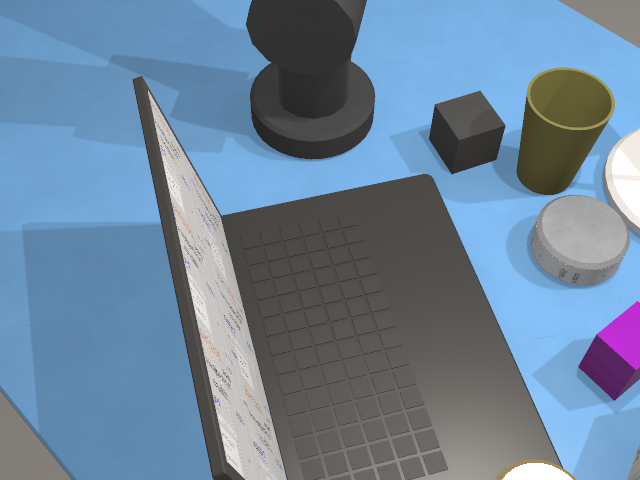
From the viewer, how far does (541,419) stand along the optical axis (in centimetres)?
69.1

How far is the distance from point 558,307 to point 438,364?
133 millimetres

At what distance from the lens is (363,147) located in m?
0.874

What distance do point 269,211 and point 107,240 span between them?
156 mm

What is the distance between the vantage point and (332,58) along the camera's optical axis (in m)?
0.757

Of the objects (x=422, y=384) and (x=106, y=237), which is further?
(x=106, y=237)

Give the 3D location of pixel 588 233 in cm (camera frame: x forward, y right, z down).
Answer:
(77.0, 24.5, -0.6)

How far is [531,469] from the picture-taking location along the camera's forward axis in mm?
551

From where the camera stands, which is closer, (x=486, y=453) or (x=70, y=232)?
(x=486, y=453)

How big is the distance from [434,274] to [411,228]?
0.055 m

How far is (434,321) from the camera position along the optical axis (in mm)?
741

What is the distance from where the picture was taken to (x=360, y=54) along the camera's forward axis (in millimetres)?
955

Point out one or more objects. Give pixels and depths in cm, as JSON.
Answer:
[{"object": "cup", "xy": [552, 142], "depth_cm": 76.8}, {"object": "laptop", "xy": [338, 332], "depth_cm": 73.3}]

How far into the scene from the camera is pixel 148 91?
64.6 centimetres

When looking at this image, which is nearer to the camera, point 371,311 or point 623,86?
point 371,311

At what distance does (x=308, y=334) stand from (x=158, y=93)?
345 millimetres

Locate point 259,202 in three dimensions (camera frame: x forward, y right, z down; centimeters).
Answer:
(83.1, -6.0, -3.7)

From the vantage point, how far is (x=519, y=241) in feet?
2.648
